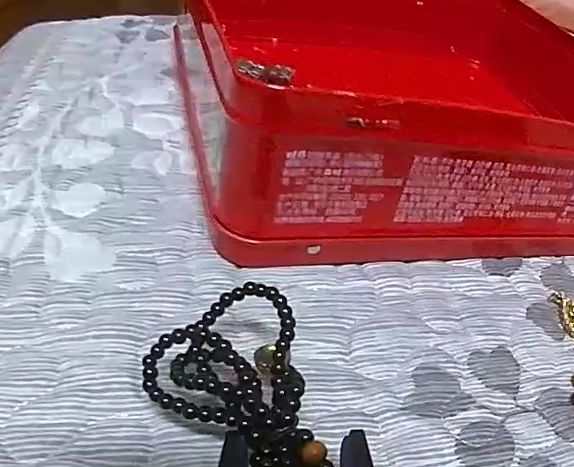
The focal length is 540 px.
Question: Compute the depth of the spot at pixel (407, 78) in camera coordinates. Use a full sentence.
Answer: The spot at pixel (407, 78) sits 36.0 centimeters from the camera.

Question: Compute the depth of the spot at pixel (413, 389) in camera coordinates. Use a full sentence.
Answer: The spot at pixel (413, 389) sits 16.2 centimeters from the camera.

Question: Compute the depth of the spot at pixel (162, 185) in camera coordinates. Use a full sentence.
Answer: The spot at pixel (162, 185) sits 21.9 centimeters from the camera.

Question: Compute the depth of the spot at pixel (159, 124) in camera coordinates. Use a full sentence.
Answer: The spot at pixel (159, 124) sits 25.6 centimeters from the camera.

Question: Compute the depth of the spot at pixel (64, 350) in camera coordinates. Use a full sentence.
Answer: The spot at pixel (64, 350) sits 15.0 centimeters from the camera.

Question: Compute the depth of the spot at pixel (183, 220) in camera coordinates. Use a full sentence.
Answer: The spot at pixel (183, 220) sits 20.5 centimeters from the camera.

